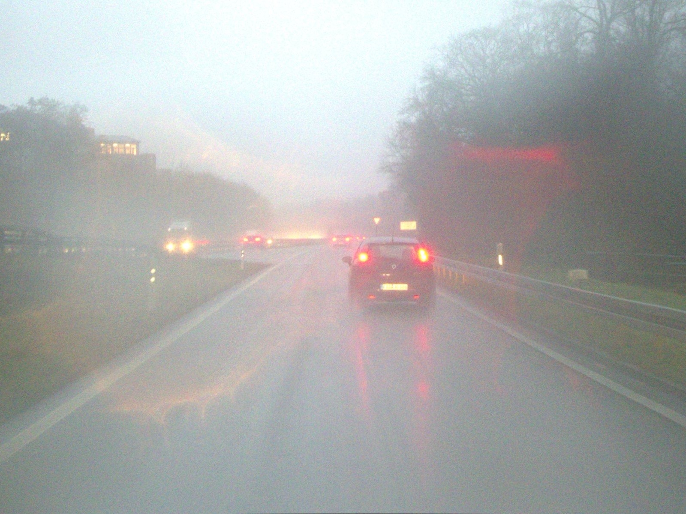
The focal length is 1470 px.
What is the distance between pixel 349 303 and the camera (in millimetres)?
27424

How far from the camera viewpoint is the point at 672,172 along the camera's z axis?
1689 inches

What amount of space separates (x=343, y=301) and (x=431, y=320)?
1679mm

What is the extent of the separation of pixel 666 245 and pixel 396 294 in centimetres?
1633

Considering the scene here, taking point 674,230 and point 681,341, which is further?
point 674,230

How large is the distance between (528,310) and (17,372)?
41.8 feet

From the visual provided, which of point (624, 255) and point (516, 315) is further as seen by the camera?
point (624, 255)

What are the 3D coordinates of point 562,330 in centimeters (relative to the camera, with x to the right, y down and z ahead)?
(341, 113, 2284)

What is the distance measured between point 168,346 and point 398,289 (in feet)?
28.2

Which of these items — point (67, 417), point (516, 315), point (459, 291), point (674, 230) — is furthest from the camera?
point (674, 230)

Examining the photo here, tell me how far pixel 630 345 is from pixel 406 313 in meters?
9.33

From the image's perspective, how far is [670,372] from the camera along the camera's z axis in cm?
1562

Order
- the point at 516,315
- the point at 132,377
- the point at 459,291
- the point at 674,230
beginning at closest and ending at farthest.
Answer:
1. the point at 132,377
2. the point at 459,291
3. the point at 516,315
4. the point at 674,230

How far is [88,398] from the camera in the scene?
13.5 meters

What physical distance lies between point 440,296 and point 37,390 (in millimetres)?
13781

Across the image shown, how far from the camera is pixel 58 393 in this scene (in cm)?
1398

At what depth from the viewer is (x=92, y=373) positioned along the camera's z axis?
16.2 meters

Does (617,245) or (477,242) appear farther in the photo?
(617,245)

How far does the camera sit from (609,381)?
1560cm

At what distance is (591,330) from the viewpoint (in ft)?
68.3

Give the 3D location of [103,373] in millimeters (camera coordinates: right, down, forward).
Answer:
(-2653, 1281, 16298)

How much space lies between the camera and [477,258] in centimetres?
2992

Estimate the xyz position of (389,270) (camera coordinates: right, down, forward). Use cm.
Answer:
(86, 24, 2746)
